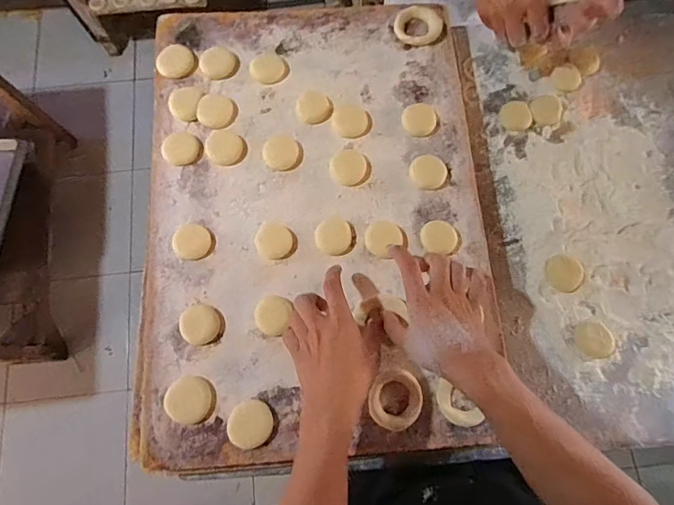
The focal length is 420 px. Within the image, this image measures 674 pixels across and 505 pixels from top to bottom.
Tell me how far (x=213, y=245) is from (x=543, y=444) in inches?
16.50

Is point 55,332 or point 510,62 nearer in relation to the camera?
point 510,62

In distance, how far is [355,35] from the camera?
0.62m

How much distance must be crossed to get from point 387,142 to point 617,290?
0.37 m

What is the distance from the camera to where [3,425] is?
1421 mm

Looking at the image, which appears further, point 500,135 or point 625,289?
point 500,135

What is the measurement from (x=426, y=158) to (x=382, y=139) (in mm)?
66

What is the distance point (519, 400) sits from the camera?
15.74 inches

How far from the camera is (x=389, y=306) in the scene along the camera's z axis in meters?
0.52

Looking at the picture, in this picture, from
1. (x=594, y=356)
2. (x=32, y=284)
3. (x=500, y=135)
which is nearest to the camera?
(x=594, y=356)

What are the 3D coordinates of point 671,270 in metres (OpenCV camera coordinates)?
(0.459, 0.024, 0.580)

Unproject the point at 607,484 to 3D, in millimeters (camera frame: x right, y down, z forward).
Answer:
(236, 203, 370)

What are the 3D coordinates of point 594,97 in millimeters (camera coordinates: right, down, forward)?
(392, -236, 643)

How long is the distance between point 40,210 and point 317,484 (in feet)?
4.86

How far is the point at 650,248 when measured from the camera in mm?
586

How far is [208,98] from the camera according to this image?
579 mm

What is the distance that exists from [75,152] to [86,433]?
1.01m

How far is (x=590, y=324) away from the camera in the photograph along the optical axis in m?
0.56

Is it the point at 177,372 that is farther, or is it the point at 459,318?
the point at 177,372

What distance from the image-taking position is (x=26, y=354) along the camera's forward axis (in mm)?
1319

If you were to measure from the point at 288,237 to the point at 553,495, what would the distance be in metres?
0.38

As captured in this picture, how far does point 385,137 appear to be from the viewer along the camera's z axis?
574mm

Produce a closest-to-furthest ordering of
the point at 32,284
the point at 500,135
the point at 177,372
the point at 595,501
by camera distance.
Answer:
the point at 595,501, the point at 177,372, the point at 500,135, the point at 32,284
